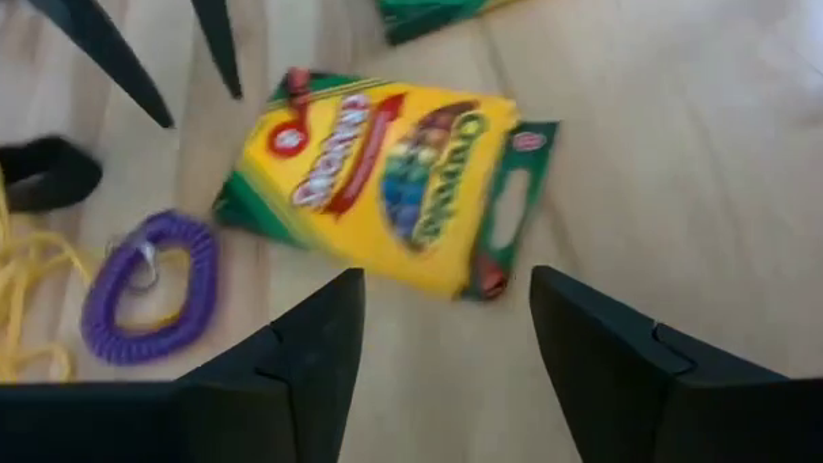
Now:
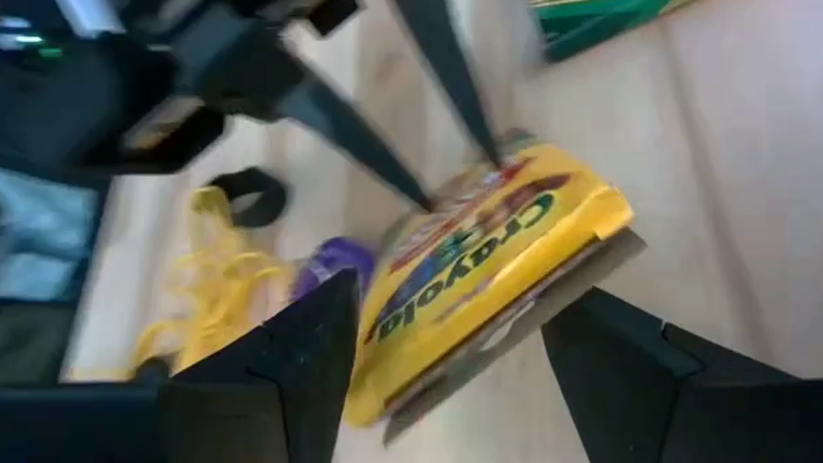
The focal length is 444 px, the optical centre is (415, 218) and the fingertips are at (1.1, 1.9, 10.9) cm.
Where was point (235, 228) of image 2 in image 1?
[17, 214]
